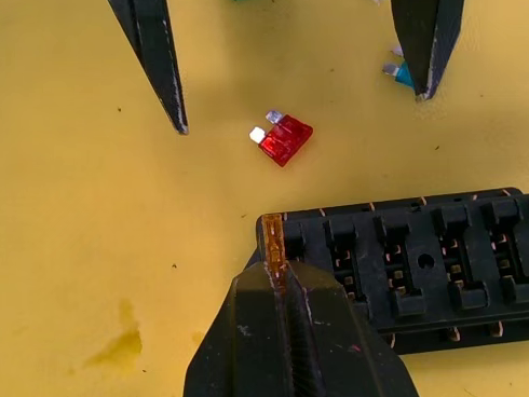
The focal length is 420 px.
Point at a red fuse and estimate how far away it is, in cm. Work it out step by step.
Location: (288, 133)
Endpoints: (264, 152), (295, 118)
Size in the image = sqrt((295 - 264)^2 + (152 - 118)^2) = 46 px
Actual size: about 1.9 cm
Distance = focal length * actual size / size in the image = 420 * 1.9 / 46 = 17.3 cm
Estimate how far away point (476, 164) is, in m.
0.165
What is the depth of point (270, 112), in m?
0.169
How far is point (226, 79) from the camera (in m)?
0.175
